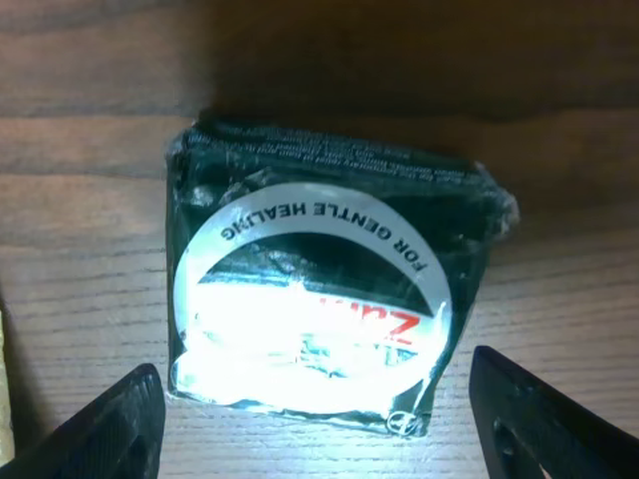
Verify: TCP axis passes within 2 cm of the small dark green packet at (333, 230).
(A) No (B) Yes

A

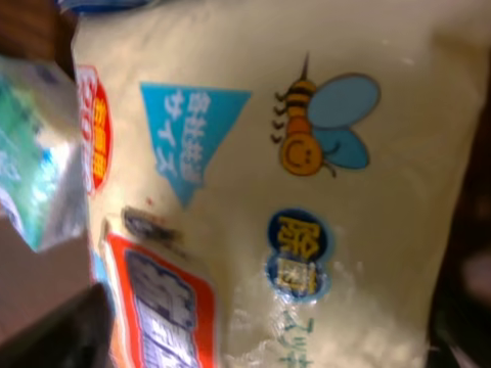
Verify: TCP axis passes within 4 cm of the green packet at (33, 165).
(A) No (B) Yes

A

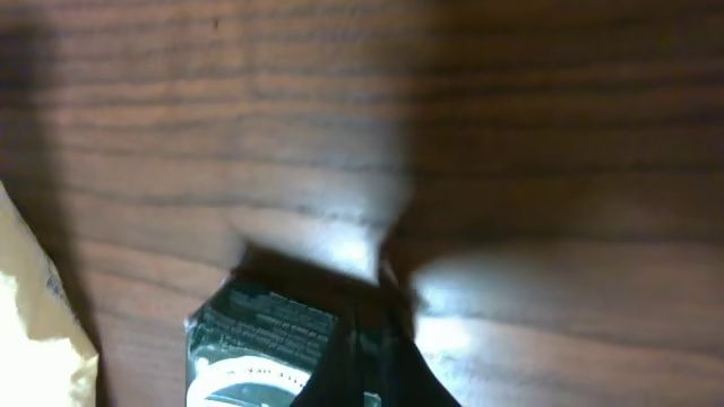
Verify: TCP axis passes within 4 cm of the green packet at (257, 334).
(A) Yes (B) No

A

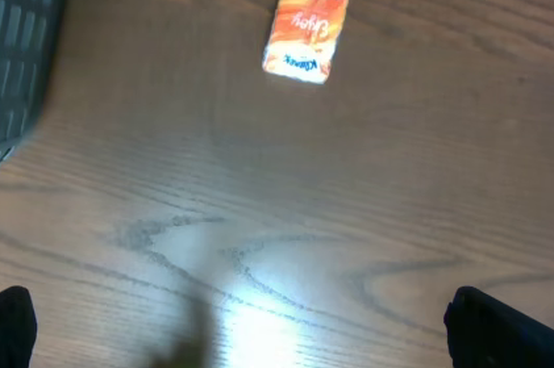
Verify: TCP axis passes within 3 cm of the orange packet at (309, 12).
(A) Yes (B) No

B

